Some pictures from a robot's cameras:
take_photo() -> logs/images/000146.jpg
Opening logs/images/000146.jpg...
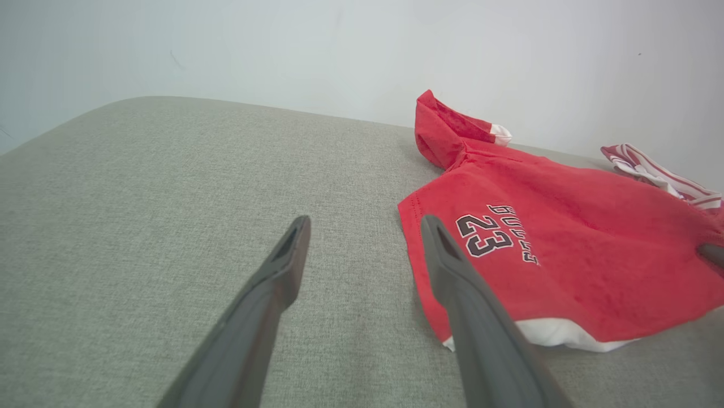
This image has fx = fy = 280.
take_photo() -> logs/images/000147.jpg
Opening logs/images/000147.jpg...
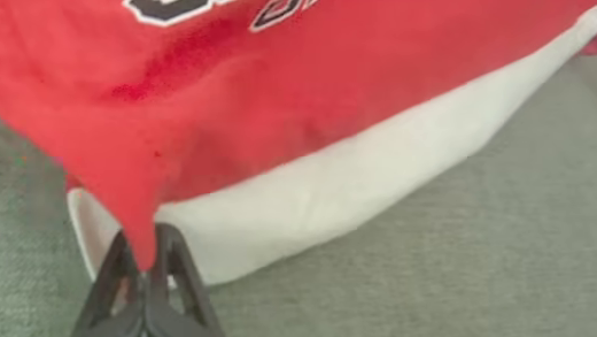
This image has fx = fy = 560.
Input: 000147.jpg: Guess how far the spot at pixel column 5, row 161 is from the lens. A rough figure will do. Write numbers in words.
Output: One hundred eight millimetres
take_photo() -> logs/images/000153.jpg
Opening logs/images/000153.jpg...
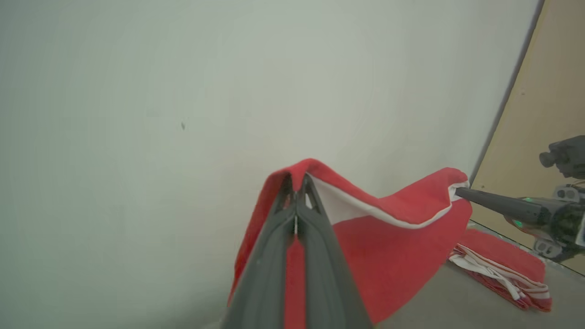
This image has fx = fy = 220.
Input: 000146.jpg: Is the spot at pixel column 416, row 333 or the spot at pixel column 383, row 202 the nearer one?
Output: The spot at pixel column 416, row 333
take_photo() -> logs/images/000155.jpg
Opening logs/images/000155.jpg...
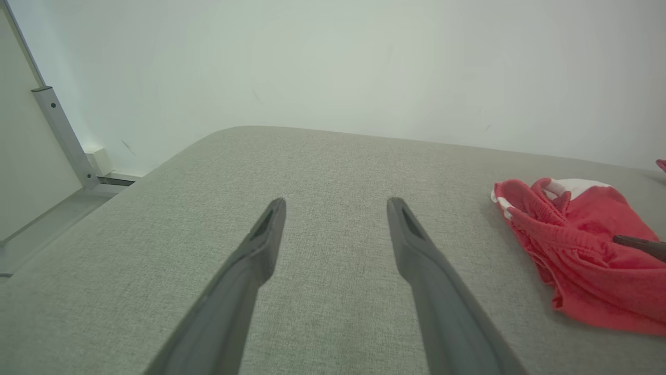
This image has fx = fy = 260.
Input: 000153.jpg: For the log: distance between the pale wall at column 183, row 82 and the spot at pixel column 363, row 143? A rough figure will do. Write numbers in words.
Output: Four hundred seventeen millimetres
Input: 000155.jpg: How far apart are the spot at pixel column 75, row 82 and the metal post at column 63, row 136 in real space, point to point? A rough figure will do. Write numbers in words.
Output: One hundred sixty-five millimetres
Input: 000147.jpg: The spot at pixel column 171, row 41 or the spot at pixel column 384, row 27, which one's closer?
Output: The spot at pixel column 171, row 41
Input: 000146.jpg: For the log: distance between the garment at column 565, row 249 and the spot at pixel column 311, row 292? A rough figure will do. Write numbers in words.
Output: Two hundred fifteen millimetres
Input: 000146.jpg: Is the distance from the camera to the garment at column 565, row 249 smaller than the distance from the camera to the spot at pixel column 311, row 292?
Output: No
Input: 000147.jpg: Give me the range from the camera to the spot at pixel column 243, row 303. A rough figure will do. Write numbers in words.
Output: One hundred thirty-one millimetres
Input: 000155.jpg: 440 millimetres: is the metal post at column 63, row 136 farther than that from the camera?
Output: Yes
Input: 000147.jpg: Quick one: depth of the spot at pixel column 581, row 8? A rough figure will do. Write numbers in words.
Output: Two hundred forty-six millimetres
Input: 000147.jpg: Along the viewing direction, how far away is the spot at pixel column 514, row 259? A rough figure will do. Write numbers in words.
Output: One hundred ninety-one millimetres
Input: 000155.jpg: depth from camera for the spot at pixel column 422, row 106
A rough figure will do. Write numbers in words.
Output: Six hundred sixteen millimetres
